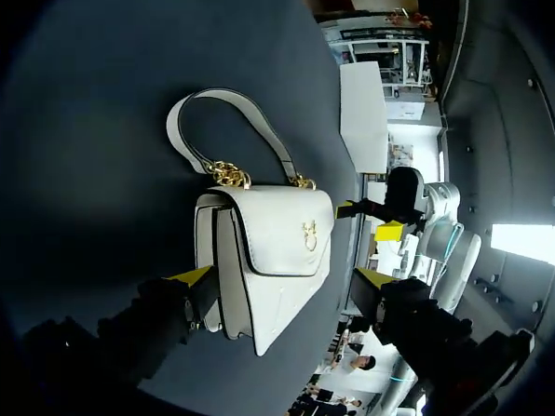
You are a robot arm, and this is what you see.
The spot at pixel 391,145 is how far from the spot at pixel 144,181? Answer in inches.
237.2 in
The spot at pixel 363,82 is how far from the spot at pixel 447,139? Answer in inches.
231.9 in
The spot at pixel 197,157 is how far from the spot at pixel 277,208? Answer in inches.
3.0 in
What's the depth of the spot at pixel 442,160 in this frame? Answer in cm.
417.4 cm
